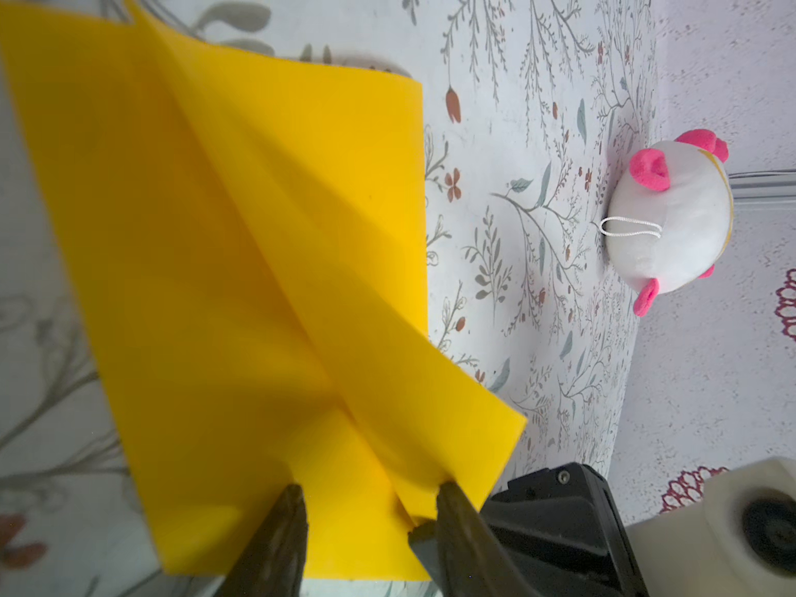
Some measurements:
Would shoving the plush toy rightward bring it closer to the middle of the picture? No
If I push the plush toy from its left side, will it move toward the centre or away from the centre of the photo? Away from the centre
